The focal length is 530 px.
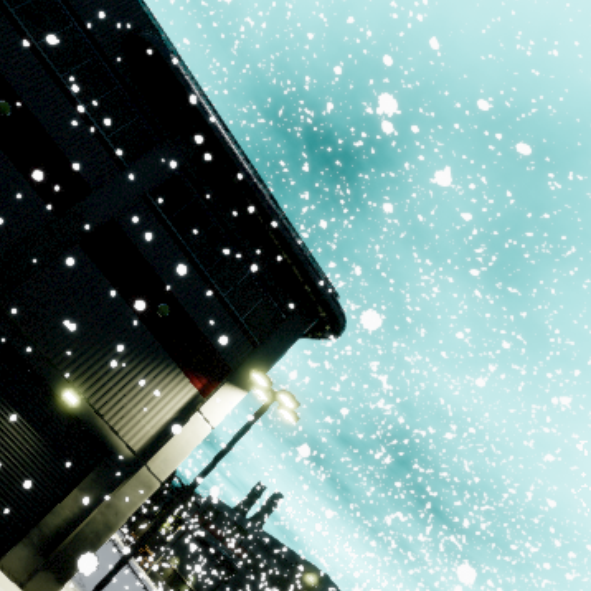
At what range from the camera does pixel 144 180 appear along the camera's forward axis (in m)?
17.7

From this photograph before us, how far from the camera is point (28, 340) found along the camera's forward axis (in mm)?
15656

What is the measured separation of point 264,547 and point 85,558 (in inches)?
2142

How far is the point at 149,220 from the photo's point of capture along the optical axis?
1793cm

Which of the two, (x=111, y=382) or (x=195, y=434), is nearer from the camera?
(x=111, y=382)

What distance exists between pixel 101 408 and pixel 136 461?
2.20m

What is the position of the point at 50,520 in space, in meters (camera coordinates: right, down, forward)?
(-7.66, 6.97, 15.87)

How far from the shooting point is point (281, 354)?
20549 mm

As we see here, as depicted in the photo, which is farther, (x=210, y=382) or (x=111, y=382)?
(x=210, y=382)

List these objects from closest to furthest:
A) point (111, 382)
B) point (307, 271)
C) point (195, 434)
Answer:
point (111, 382)
point (195, 434)
point (307, 271)

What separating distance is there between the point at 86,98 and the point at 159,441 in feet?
38.8

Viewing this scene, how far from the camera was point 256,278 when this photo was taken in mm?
20259

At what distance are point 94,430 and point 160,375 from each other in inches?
108

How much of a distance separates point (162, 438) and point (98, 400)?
8.71 ft

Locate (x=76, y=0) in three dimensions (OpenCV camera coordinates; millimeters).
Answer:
(-7263, -9685, 16755)

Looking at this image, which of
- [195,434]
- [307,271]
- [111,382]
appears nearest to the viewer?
[111,382]

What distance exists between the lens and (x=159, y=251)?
59.4 ft

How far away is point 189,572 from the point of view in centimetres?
5475

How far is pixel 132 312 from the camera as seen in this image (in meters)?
17.5

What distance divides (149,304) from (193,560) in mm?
47468

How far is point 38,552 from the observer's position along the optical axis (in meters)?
15.7

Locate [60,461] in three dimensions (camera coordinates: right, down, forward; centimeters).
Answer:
(-759, 530, 1639)

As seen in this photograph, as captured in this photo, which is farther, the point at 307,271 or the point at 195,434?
the point at 307,271
